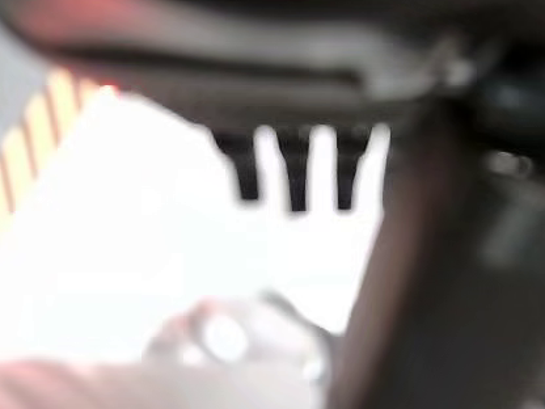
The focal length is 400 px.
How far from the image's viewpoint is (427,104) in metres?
0.051

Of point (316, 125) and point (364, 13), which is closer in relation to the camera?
point (364, 13)

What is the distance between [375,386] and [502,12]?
0.190 ft

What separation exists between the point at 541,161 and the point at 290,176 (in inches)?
3.79

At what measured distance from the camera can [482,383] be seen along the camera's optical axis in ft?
0.191

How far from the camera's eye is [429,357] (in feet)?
0.191

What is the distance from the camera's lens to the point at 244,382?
152 millimetres

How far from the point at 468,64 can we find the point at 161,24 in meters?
0.033

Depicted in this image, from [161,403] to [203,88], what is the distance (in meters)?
0.110

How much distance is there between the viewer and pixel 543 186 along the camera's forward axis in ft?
0.145

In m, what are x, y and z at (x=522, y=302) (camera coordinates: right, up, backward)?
(0.034, -0.013, -0.050)

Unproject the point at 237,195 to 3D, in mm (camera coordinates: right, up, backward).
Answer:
(-13, 3, -160)

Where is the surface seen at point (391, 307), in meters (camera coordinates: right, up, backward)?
(0.019, -0.016, -0.059)

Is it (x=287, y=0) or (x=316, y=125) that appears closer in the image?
(x=287, y=0)

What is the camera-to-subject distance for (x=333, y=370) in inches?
3.14

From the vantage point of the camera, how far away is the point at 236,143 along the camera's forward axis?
0.464 feet

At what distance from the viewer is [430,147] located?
52mm

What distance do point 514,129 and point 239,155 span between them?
10.6 centimetres

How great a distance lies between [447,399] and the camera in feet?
0.202

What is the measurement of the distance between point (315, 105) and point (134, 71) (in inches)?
0.86
